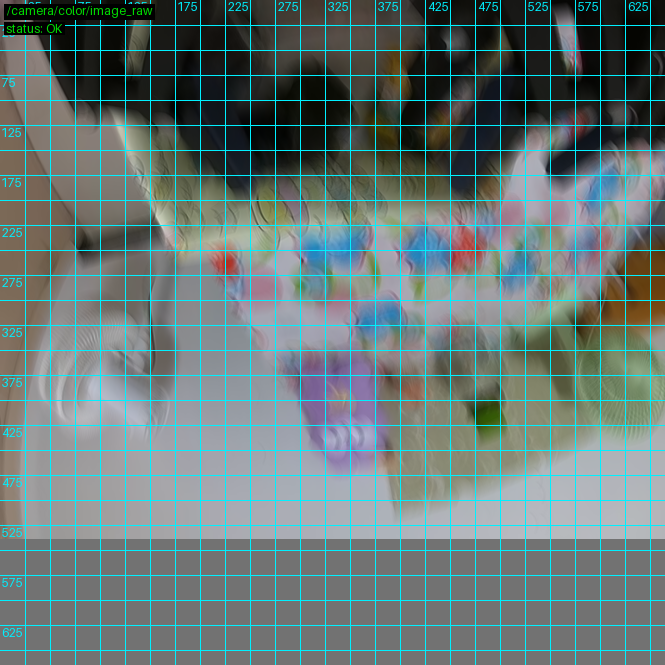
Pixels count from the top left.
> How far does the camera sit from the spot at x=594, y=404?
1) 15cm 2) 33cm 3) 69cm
2)
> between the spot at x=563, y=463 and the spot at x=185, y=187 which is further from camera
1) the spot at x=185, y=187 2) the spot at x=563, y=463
2)
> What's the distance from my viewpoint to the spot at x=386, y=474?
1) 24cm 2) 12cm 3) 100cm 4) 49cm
4)
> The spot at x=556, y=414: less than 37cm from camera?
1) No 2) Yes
1)
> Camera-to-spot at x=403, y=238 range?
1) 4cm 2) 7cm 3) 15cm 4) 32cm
4)
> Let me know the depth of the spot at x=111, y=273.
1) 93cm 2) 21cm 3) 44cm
1)
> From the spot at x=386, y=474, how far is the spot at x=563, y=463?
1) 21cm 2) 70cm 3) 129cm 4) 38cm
4)
